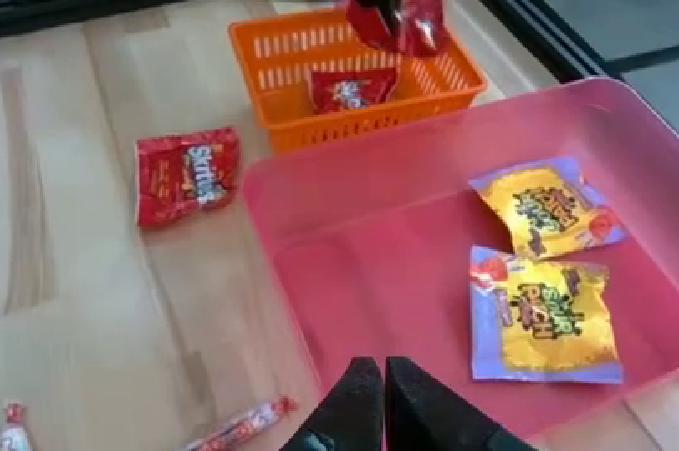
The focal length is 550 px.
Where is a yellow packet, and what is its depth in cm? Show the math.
Pixel: (542, 339)
Edges: (472, 314), (609, 314)
Size in the image = 609 - 472 = 137 px
Real size ≈ 7.9 cm
Depth = focal length × real size / size in the image = 550 × 7.9 / 137 = 31.7 cm
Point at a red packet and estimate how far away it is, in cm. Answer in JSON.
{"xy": [186, 162], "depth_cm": 37.3}
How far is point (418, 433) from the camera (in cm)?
8.2
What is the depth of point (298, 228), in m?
0.348
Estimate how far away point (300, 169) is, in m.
0.310
